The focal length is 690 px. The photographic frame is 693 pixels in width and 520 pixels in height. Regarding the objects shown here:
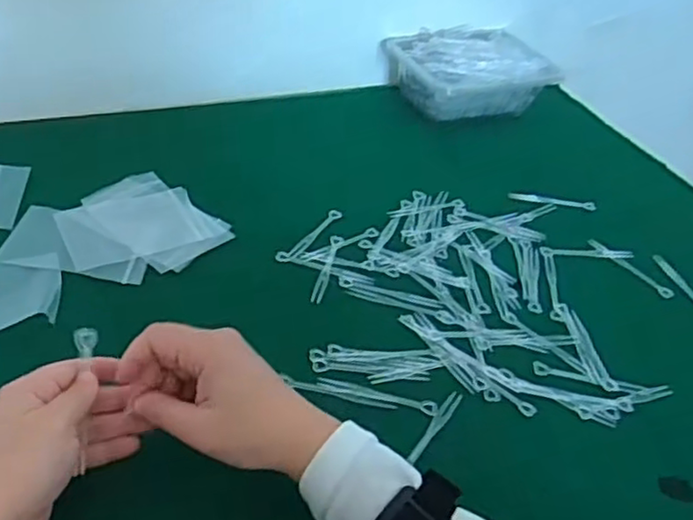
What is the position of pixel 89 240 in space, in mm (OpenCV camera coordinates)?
(-215, -17, 552)

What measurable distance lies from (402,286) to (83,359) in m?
0.280

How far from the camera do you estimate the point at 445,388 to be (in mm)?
508

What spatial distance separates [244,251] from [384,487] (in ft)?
0.893

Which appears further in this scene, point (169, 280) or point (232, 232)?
point (232, 232)

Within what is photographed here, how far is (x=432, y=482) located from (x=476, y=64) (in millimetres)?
520

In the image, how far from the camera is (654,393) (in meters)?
0.542

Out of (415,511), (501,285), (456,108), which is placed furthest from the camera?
(456,108)

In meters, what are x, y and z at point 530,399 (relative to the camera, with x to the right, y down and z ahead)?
(0.131, 0.102, 0.513)

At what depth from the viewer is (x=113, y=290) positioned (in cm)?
52.2

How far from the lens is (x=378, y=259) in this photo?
60.5 centimetres

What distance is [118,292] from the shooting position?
521 millimetres

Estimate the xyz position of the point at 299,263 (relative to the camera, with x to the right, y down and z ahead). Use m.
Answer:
(-0.041, 0.003, 0.584)

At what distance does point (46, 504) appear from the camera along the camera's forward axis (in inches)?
13.19

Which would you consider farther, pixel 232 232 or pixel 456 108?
pixel 456 108

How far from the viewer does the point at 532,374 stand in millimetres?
532

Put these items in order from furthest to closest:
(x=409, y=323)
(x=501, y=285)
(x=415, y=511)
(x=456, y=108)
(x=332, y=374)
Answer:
(x=456, y=108) → (x=501, y=285) → (x=409, y=323) → (x=332, y=374) → (x=415, y=511)

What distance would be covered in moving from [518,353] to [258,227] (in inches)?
9.51

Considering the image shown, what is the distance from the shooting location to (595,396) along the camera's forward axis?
0.527 m

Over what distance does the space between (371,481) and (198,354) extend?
11.8 cm

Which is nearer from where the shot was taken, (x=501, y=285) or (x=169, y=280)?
(x=169, y=280)

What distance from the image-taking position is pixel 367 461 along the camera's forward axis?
0.373 meters

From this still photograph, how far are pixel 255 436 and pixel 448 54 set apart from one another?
55.6 cm
